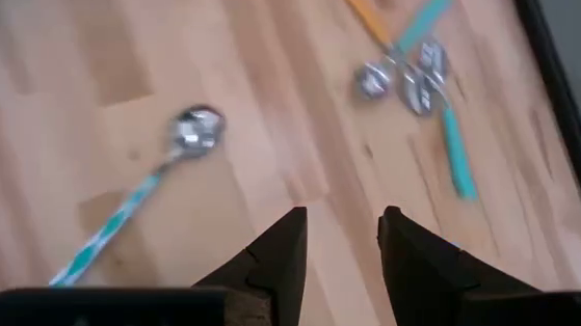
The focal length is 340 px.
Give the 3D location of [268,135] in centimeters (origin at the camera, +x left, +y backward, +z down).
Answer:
(2.2, -35.1, -2.8)

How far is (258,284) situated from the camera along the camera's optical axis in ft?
0.198

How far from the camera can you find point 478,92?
43.5cm

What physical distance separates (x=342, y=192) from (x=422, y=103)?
6.19 inches

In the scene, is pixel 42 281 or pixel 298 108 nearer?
pixel 42 281

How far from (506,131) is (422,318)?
459mm

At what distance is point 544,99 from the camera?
1.531 ft

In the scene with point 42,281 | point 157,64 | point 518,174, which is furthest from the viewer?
point 518,174

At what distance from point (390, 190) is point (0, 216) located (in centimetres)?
36.1

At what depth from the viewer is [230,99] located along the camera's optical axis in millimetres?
345

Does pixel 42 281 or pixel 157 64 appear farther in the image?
pixel 157 64

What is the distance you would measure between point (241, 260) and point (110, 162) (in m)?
0.282

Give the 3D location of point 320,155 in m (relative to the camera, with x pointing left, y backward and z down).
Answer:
(-0.033, -0.363, -0.008)

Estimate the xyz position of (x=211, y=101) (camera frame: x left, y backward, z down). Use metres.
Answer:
(0.078, -0.340, -0.061)

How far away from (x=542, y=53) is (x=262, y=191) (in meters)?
0.446

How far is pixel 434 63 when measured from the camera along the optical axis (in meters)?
0.422

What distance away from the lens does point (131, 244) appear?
0.304m

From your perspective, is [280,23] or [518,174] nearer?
[280,23]

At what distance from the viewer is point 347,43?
0.391 meters

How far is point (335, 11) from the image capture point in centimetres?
39.2

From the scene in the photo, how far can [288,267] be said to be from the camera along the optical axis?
0.074 m

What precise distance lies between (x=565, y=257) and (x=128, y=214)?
54.7 centimetres

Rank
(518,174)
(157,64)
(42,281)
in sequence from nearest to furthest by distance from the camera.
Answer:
(42,281) < (157,64) < (518,174)
